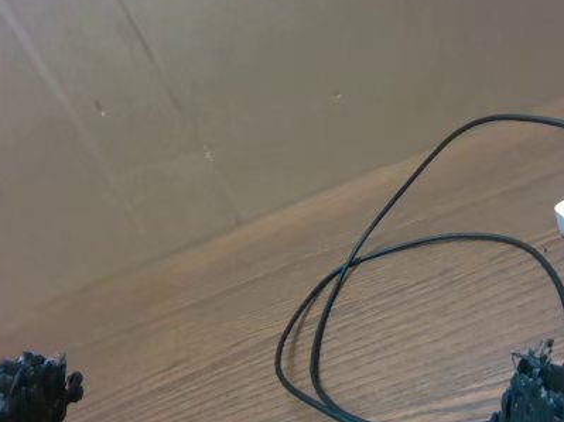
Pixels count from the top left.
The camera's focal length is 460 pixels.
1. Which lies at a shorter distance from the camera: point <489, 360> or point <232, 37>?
point <489, 360>
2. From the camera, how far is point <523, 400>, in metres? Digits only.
0.089
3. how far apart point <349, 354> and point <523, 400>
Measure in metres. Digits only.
0.279
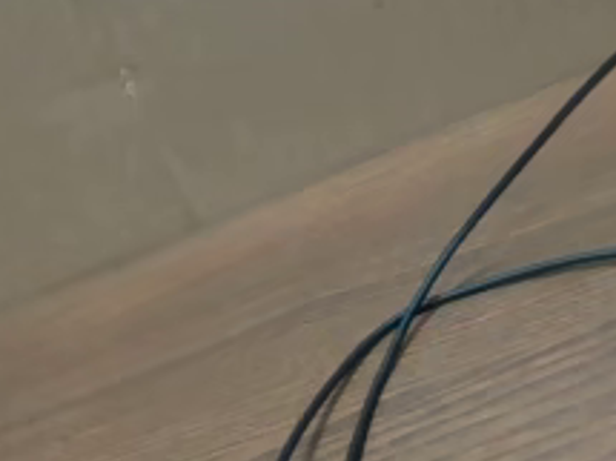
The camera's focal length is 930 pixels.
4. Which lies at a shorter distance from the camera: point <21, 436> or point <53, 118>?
point <21, 436>
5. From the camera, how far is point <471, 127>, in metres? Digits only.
0.614
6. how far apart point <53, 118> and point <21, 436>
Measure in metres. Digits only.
0.223
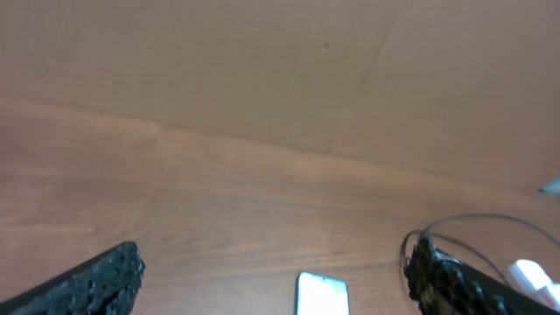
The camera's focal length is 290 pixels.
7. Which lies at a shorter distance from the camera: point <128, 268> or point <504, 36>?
point <128, 268>
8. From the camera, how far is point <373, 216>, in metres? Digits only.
0.553
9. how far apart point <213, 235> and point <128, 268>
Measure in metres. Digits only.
0.355
